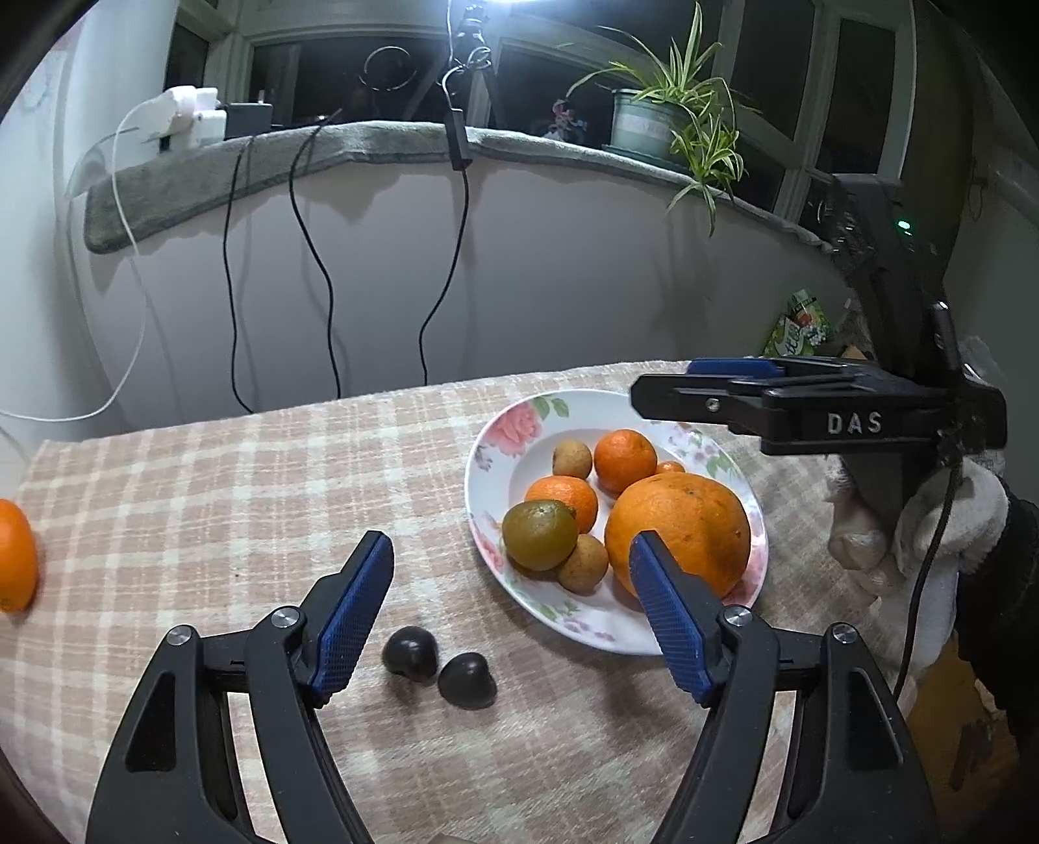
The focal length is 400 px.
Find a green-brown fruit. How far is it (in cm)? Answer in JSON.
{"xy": [539, 532], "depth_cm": 16.1}
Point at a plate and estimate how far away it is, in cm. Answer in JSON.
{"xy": [513, 446], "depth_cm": 23.3}
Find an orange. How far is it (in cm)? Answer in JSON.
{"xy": [698, 517], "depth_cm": 15.6}
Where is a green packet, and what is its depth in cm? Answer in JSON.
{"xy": [802, 329], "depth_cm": 64.8}
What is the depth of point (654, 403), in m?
0.156
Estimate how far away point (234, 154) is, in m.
0.236
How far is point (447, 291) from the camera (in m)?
0.446
